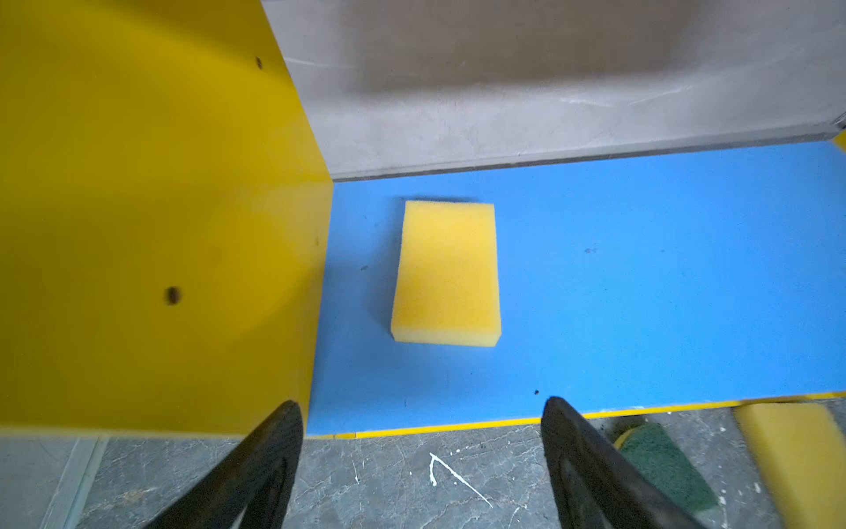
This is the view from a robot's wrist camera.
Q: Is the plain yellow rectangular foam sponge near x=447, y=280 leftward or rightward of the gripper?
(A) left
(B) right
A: B
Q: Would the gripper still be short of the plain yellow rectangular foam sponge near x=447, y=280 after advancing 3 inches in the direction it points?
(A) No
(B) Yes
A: B
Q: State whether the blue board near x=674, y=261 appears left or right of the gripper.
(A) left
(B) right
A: B
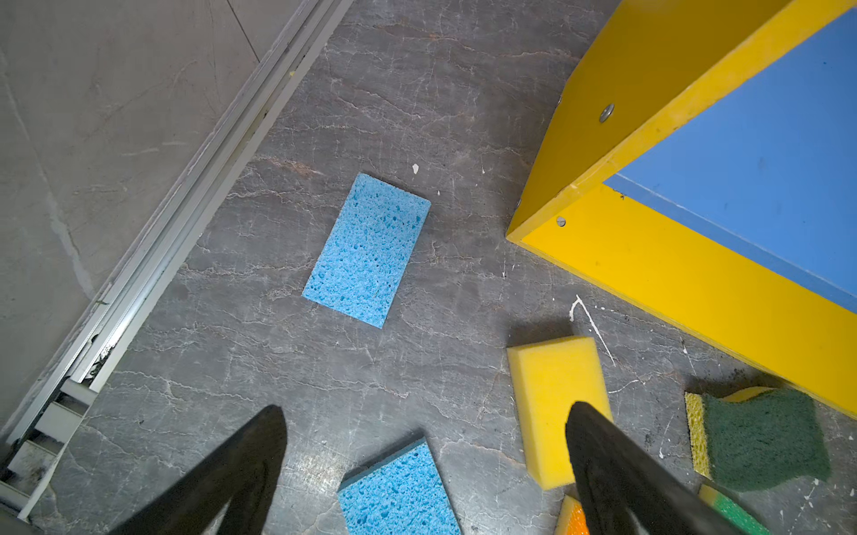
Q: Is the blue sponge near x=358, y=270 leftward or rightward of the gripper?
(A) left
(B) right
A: A
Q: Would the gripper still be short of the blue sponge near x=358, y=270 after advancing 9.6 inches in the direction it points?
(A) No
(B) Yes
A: A
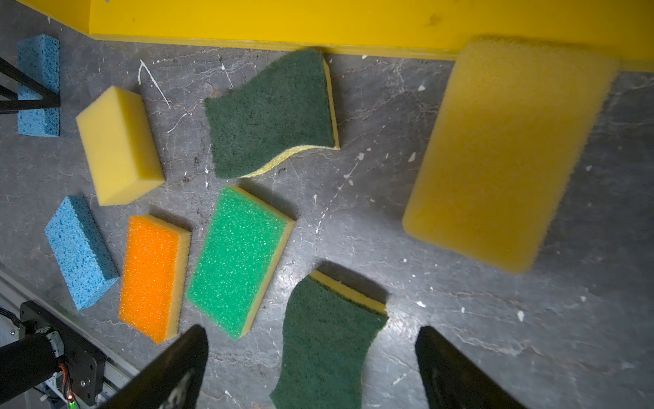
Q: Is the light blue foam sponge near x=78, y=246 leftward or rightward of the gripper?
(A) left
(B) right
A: A
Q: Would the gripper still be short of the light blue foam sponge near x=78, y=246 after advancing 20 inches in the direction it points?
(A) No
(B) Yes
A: A
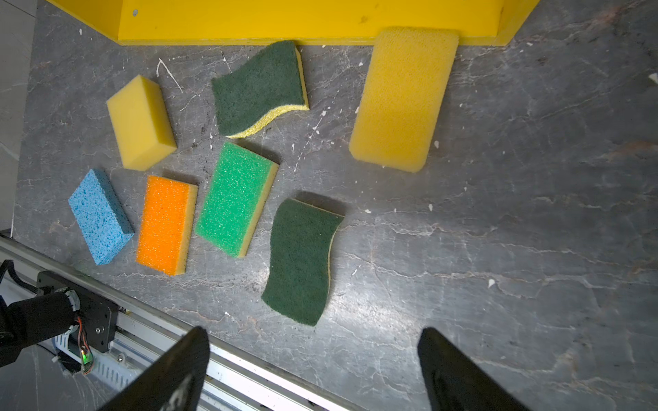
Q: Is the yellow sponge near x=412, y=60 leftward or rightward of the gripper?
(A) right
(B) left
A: A
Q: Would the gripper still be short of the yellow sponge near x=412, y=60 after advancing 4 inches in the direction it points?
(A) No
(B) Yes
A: B
